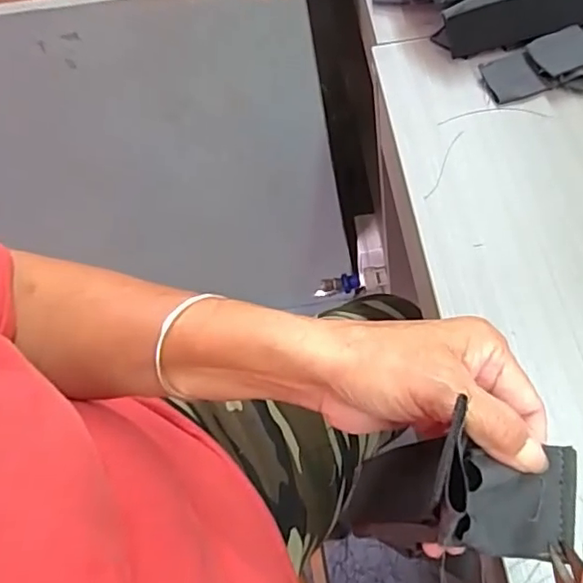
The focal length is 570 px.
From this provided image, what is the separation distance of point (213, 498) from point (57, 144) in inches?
22.12

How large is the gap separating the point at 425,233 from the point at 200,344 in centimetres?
19.6

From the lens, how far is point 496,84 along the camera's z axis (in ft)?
1.48

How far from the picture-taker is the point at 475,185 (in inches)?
16.41

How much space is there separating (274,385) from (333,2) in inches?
57.45

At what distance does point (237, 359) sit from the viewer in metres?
0.29

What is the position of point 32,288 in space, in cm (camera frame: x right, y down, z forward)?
(-13.2, -0.3, 32.4)

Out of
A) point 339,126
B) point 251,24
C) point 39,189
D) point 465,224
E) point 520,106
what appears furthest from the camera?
point 339,126

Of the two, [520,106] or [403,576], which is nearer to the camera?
[520,106]

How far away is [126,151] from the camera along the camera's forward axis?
0.76 meters

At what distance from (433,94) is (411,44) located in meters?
0.07

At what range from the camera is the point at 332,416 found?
0.908ft

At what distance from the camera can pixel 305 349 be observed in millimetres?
261

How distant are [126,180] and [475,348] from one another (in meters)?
0.64

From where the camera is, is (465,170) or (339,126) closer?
(465,170)

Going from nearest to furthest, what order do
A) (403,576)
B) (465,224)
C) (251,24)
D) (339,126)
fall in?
1. (465,224)
2. (251,24)
3. (403,576)
4. (339,126)

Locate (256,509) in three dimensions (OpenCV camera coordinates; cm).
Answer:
(-1.8, 13.3, 37.0)

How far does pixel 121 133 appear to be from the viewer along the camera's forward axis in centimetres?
74.2

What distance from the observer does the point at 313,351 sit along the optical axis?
259 millimetres

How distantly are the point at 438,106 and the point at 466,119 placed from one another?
0.092 feet

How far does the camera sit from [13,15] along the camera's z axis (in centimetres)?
62.2

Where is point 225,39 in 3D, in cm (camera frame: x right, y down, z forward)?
(-6.9, -28.1, 63.2)

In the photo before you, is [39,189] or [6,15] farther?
[39,189]
